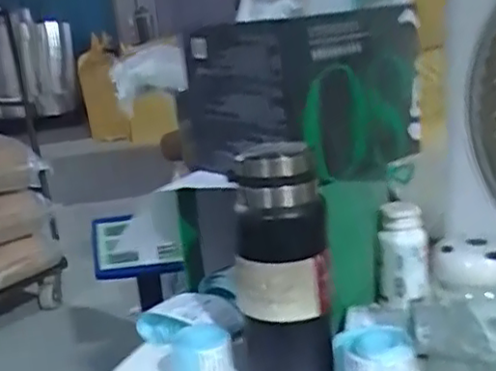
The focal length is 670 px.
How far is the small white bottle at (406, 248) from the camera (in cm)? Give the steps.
Edge pixels: (401, 201), (403, 309)
Physical size: about 11.7 cm
Apparent size = sqrt((403 - 401)^2 + (309 - 201)^2) = 108 px
Distance from the camera = focal length * physical size / apparent size = 670 * 11.7 / 108 = 72.6 cm
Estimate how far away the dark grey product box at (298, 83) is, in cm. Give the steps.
Edge pixels: (176, 98), (417, 96)
Physical size: about 24.6 cm
Apparent size = sqrt((417 - 176)^2 + (98 - 96)^2) = 241 px
Distance from the camera = focal length * physical size / apparent size = 670 * 24.6 / 241 = 68.4 cm
